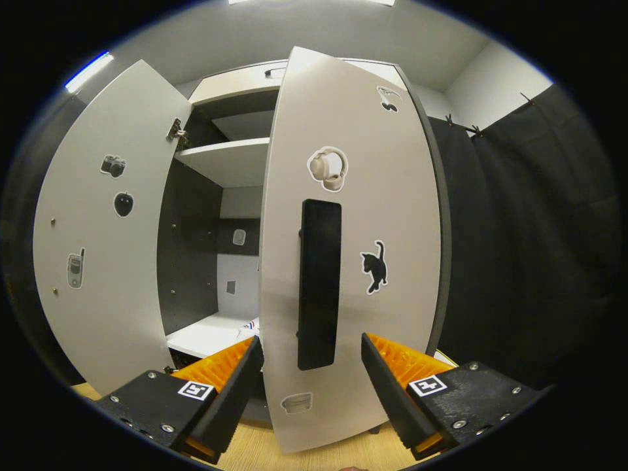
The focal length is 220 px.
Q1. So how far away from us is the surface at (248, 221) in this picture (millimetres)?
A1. 680 millimeters from the camera.

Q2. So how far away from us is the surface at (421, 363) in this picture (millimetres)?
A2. 86 millimeters from the camera.

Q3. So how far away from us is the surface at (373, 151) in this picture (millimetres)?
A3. 233 millimeters from the camera.

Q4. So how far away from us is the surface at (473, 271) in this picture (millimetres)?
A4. 686 millimeters from the camera.

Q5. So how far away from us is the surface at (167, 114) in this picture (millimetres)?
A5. 299 millimeters from the camera.

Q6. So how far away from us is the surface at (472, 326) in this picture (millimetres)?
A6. 642 millimeters from the camera.

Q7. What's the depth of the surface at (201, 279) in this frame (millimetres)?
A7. Looks like 549 millimeters.

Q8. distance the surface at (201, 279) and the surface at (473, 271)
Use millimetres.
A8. Looks like 1019 millimeters.

